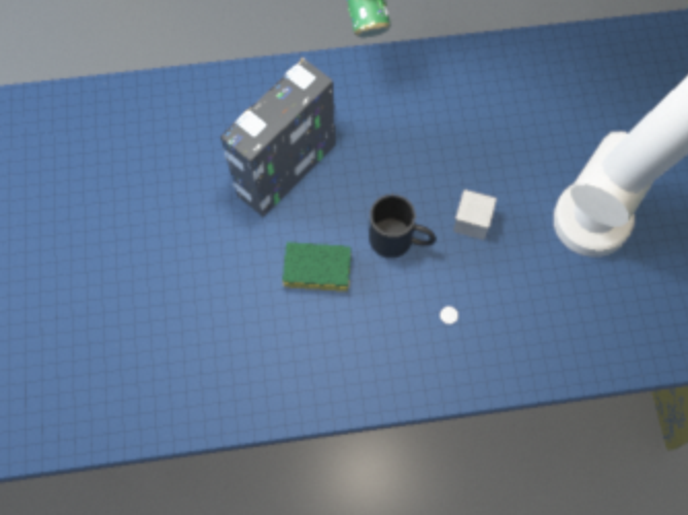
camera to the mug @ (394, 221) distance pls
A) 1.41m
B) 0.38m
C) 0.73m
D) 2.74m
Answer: A
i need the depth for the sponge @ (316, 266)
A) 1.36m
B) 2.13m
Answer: A
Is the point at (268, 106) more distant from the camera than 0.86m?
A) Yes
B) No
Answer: A
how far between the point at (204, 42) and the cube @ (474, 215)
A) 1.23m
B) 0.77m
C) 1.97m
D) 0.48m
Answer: A
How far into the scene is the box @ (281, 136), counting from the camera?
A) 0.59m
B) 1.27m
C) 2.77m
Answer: B
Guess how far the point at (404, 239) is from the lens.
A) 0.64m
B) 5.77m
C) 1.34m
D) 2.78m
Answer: C
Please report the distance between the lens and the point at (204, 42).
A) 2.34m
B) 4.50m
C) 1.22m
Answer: A
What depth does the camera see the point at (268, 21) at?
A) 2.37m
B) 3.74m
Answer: A
